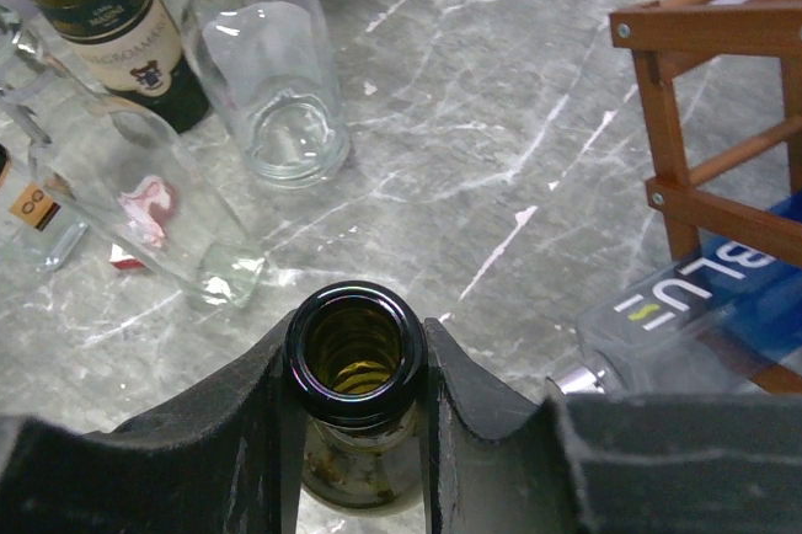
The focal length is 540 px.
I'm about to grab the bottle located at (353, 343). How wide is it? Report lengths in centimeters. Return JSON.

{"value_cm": 2.6}

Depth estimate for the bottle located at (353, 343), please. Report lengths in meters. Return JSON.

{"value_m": 0.140}

